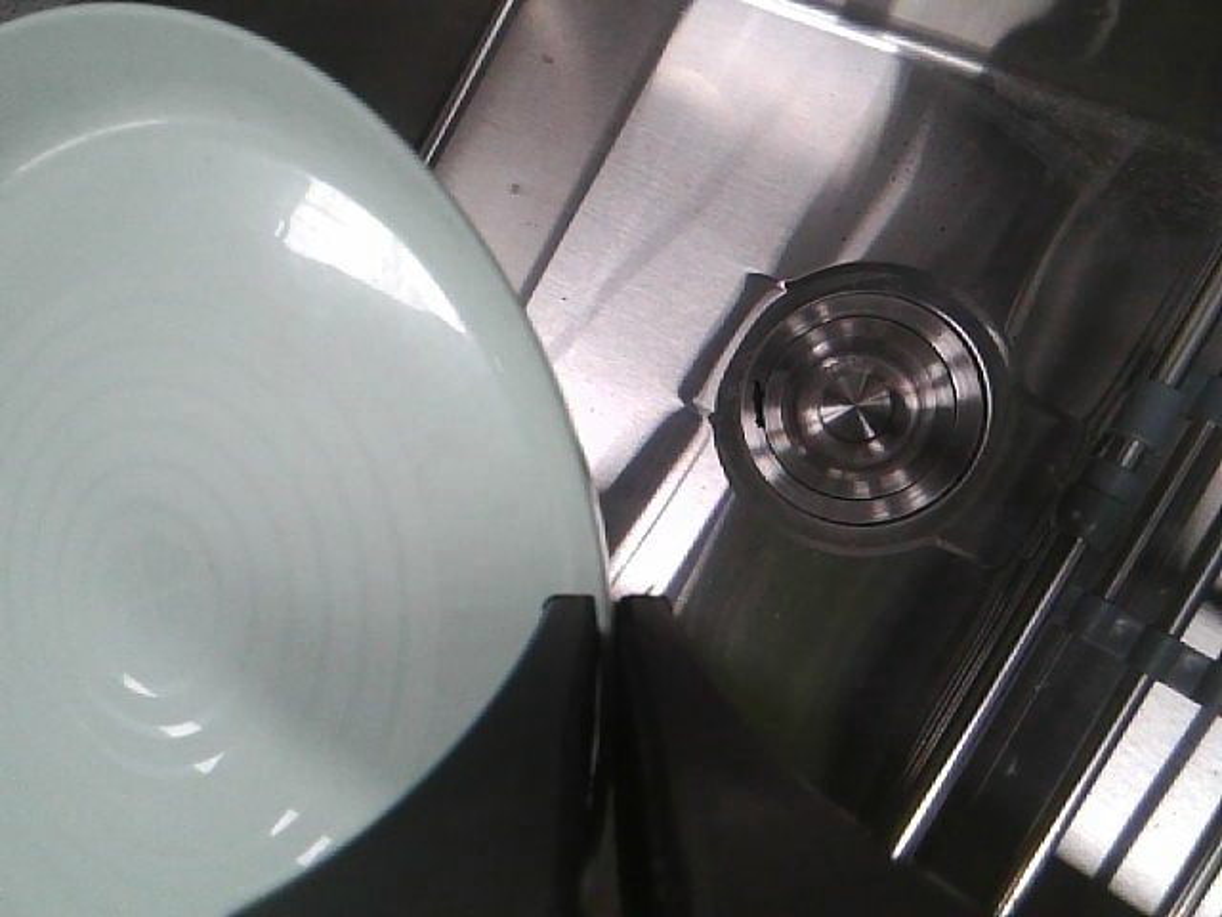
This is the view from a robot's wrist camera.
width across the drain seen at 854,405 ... 11.7 cm
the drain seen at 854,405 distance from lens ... 42.1 cm
